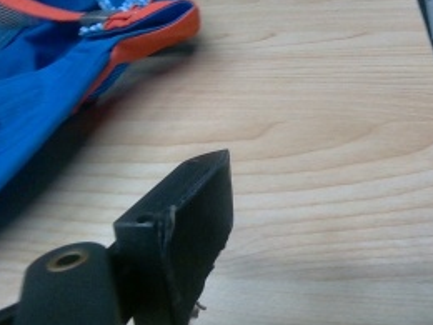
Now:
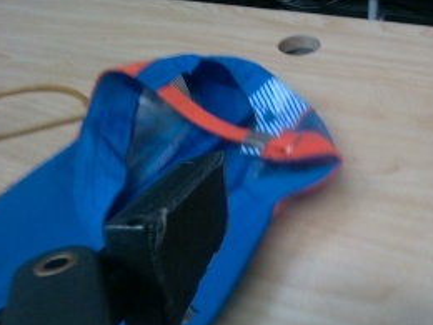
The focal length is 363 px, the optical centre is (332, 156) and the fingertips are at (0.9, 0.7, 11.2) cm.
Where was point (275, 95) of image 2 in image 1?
out of view
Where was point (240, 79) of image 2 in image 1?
out of view
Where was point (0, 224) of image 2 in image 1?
out of view
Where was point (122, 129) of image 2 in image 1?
out of view
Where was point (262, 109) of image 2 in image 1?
out of view
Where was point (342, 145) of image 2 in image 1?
[211, 26]
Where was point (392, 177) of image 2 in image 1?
[268, 42]
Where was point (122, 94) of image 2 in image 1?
out of view
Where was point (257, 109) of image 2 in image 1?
out of view
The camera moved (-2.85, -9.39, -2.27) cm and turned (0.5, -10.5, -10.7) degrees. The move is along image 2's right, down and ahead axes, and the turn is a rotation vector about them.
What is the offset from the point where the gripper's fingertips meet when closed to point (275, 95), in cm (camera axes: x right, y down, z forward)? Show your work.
In image 1: out of view, so can't triangulate
Depth ≈ 28.7 cm
Right of the camera = (x − centre x) × depth / focal length = (275 − 332) × 28.7 / 363 = -4.5 cm
Down from the camera = (y − centre y) × depth / focal length = (95 − 156) × 28.7 / 363 = -4.8 cm
Offset = (right, down, depth) − fingertips = (-4.5, -4.8, 28.7) − (0.9, 0.7, 11.2) = (-5.4, -5.5, 17.5) cm
If I closed now, would that point be between the fingertips? no
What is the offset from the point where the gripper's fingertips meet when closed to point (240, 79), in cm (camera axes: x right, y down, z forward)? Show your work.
In image 1: out of view, so can't triangulate
Depth ≈ 29.8 cm
Right of the camera = (x − centre x) × depth / focal length = (240 − 332) × 29.8 / 363 = -7.6 cm
Down from the camera = (y − centre y) × depth / focal length = (79 − 156) × 29.8 / 363 = -6.3 cm
Offset = (right, down, depth) − fingertips = (-7.6, -6.3, 29.8) − (0.9, 0.7, 11.2) = (-8.5, -7.0, 18.6) cm
If I closed now, would that point be between the fingertips? no
